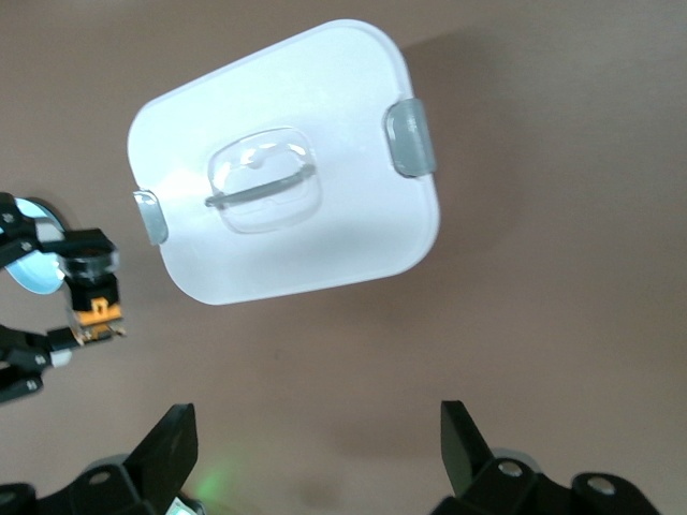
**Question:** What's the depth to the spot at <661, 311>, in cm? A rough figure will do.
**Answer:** The depth is 47 cm.

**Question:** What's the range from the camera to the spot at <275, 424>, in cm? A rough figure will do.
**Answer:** Estimated at 71 cm.

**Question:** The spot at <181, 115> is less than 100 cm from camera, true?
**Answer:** yes

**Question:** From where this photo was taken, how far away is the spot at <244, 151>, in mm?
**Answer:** Approximately 425 mm.

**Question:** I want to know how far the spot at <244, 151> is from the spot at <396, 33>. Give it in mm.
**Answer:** Estimated: 236 mm.

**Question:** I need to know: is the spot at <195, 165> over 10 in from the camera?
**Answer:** yes

